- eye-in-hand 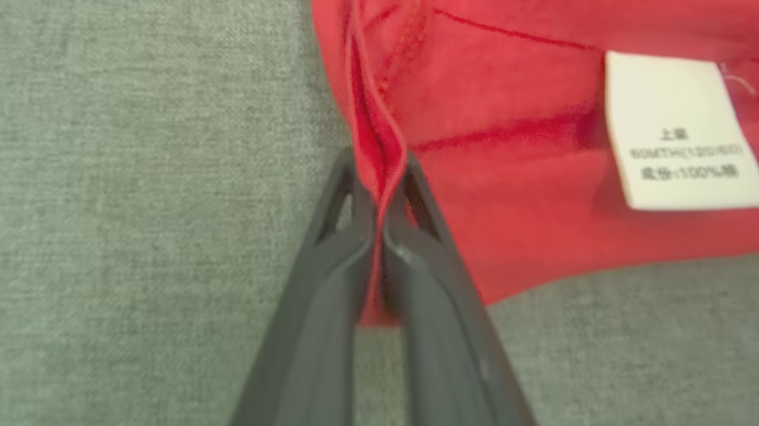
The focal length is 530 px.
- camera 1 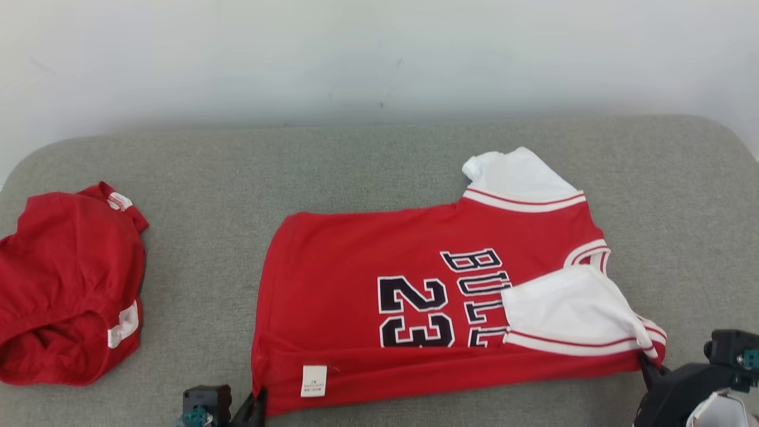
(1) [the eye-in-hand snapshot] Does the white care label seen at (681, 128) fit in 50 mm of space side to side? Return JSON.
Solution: {"estimate": true}
